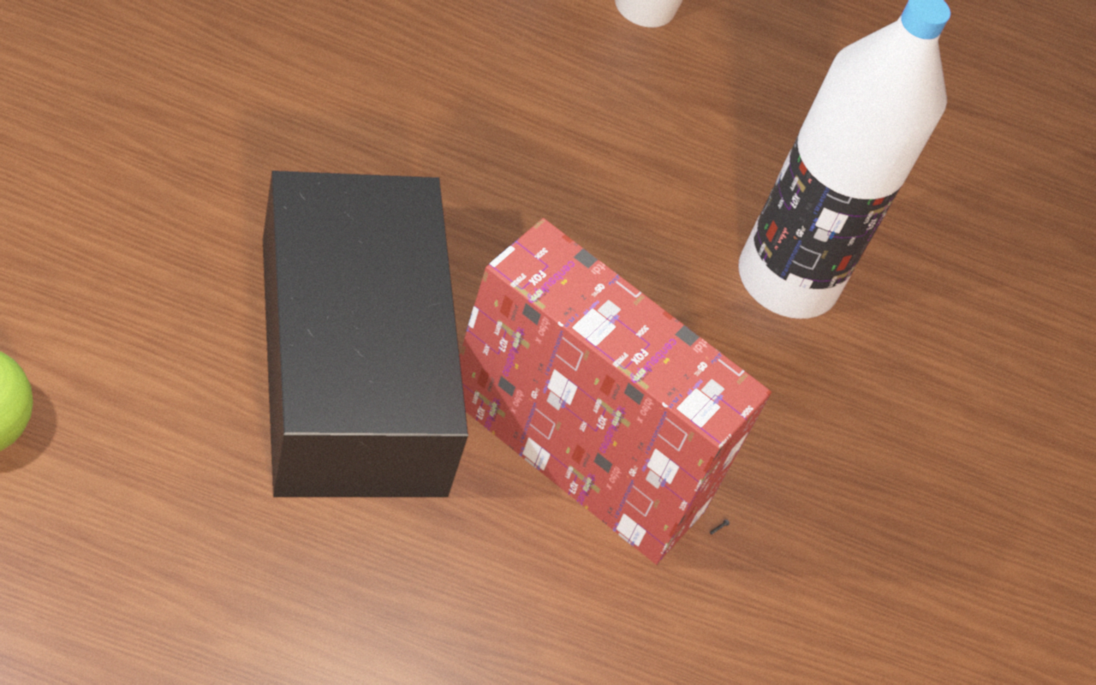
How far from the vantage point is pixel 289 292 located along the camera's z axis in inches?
51.09

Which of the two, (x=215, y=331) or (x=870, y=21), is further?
(x=870, y=21)

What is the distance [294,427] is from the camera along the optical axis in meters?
1.235

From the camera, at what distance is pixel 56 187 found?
1.415 metres

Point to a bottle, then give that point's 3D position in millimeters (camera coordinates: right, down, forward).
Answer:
[848, 164], at (221, -131, 1347)

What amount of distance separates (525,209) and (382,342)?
25.7 cm

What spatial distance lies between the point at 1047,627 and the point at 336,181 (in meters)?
0.628

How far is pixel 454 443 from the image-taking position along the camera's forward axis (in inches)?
49.87

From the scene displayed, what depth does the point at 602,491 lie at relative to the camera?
132.1 cm

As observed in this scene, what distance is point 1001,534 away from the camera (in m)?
1.413

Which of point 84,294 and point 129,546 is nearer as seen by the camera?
point 129,546

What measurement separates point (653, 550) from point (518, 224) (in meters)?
0.314

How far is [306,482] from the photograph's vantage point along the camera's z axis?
4.222 ft

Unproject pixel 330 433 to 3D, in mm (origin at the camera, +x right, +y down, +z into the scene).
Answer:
(-147, 62, 1238)

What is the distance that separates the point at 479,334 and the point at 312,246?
0.139m

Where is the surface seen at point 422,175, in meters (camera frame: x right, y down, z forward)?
(-0.103, -0.137, 1.499)

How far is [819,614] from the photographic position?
1.338 metres

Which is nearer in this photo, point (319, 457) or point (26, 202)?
point (319, 457)
